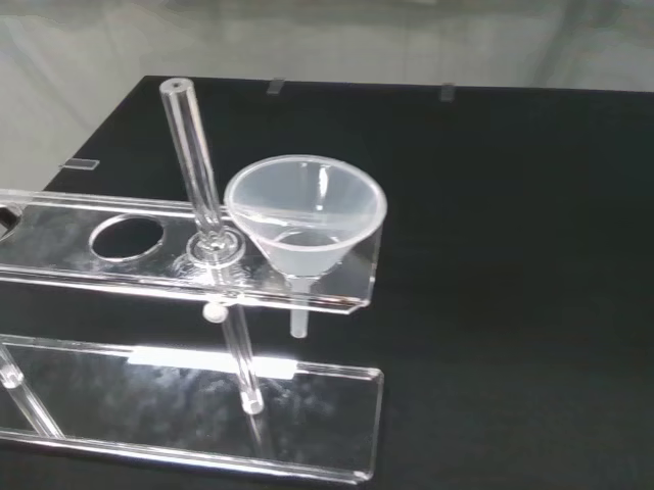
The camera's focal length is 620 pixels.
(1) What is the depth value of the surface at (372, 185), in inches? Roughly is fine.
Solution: Around 14 inches.
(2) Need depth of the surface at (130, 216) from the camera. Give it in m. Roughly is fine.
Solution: Around 0.40 metres.
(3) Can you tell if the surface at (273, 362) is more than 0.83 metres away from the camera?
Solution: Nope.
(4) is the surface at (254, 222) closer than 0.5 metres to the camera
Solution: Yep.
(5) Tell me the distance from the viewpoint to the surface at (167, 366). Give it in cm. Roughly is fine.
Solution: Around 54 centimetres.
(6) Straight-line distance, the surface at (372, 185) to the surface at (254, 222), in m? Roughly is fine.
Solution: Around 0.07 metres.
